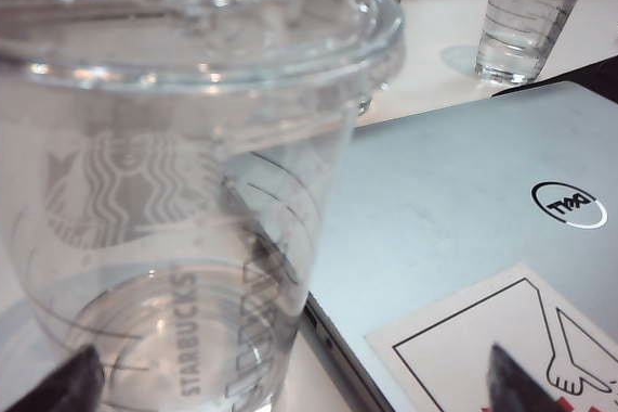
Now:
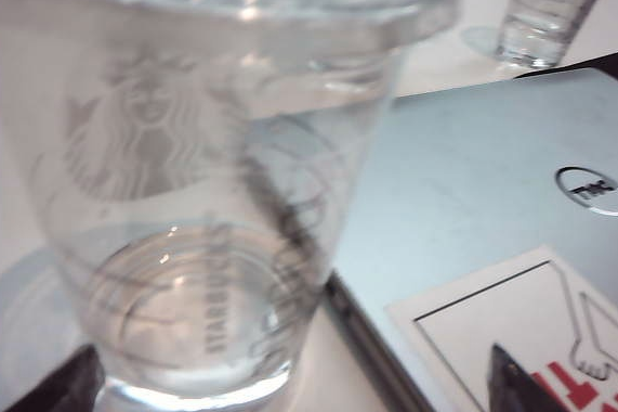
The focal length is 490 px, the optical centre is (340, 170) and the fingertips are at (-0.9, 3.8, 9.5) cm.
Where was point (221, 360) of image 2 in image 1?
[198, 402]
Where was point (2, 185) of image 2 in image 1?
out of view
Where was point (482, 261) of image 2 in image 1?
[459, 283]
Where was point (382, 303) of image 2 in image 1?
[362, 331]
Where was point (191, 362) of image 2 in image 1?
[166, 406]
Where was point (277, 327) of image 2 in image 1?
[254, 365]
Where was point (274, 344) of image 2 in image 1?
[250, 382]
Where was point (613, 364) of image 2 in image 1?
[587, 378]
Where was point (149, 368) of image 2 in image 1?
out of view
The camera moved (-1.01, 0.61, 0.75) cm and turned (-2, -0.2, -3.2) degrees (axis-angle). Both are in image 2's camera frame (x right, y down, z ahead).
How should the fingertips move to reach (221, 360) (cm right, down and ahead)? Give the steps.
Match in image 1: (198, 402)
Lens distortion: small
Without the rotation = (198, 402) rotated by (2, 0.2, 3.2) degrees = (190, 373)
Disparity in x = 190 - 221 = -31 px
Pixels from centre = 190 - 340 = -150 px
Depth = (focal length · move right - pixels from centre · move ahead) / disparity = (490 · (-1.01) - (-150) · 0.75) / (-31) = (-494.9 - (-112.5)) / (-31) = -382.4 / (-31) = 12.3 cm
Right of the camera = (x - centre x) · depth / focal length = (221 - 340) · 12.3 / 490 = -3.0 cm
Down from the camera = (y - centre y) · depth / focal length = (360 - 170) · 12.3 / 490 = 4.8 cm
From the fingertips = (right, down, depth) - fingertips = (-3.0, 4.8, 12.3) - (-0.9, 3.8, 9.5) = (-2.1, 1.0, 2.8) cm
Between the fingers? no
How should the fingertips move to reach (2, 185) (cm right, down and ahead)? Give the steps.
Match in image 1: out of view, so can't triangulate
Depth by eye ≈ 22.2 cm
Right of the camera = (x - centre x) · depth / focal length = (2 - 340) · 22.2 / 490 = -15.3 cm
Down from the camera = (y - centre y) · depth / focal length = (185 - 170) · 22.2 / 490 = 0.7 cm
From the fingertips = (right, down, depth) - fingertips = (-15.3, 0.7, 22.2) - (-0.9, 3.8, 9.5) = (-14.4, -3.1, 12.7) cm
Between the fingers? no
